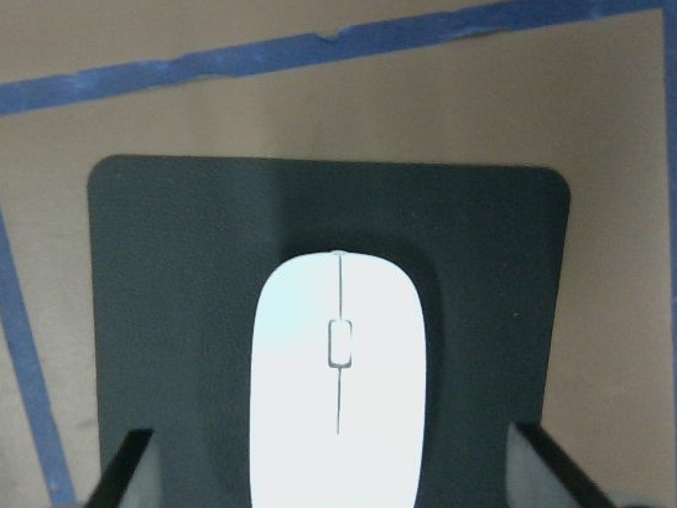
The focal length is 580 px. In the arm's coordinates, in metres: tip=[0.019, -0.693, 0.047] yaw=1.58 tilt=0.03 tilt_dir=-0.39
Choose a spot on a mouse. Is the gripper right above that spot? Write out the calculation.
Mouse: pixel (338, 378)
Where the gripper would land: (323, 388)
Offset right in the picture ~ 0.005 m
Offset up in the picture ~ 0.003 m
Picture right, in the arm's axes = (cos(yaw), sin(yaw)) = (cos(1.58), sin(1.58)) = (-0.009, 1.000)
Picture up, in the arm's axes = (-sin(yaw), cos(yaw)) = (-1.000, -0.009)
Move = offset right * picture right + offset up * picture up = 0.005 * (-0.009, 1.000) + 0.003 * (-1.000, -0.009) = (-0.003, 0.005) m
Goal = tip + move = (0.019, -0.693) + (-0.003, 0.005) = (0.016, -0.688) m
Distance to move = sqrt((-0.003)**2 + 0.005**2) = 0.006 m
Lined up (within 0.02 m)? 0.006 < 0.02, so yes
